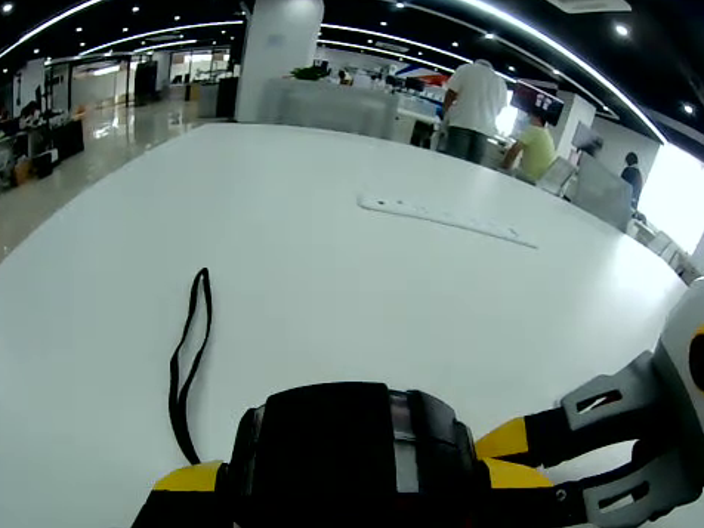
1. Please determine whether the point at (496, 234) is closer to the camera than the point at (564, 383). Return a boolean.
False
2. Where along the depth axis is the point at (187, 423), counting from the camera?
Approx. 5.4 inches.
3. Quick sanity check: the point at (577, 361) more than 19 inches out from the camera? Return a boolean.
False
